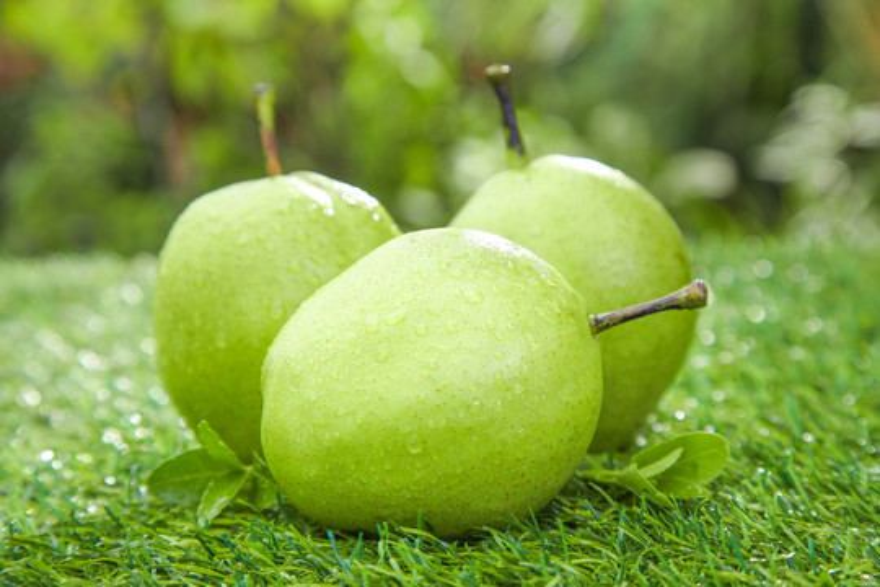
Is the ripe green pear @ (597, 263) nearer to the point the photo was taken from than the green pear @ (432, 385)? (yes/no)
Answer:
no
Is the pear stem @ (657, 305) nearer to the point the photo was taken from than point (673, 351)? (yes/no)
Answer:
yes
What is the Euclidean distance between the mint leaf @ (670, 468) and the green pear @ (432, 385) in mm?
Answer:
around 66 mm
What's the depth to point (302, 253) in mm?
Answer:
around 332 mm
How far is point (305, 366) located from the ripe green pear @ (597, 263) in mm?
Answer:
around 86 mm
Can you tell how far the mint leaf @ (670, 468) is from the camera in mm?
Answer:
around 312 mm
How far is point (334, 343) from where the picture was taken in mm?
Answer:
around 295 mm
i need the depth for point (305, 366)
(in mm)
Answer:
around 297 mm
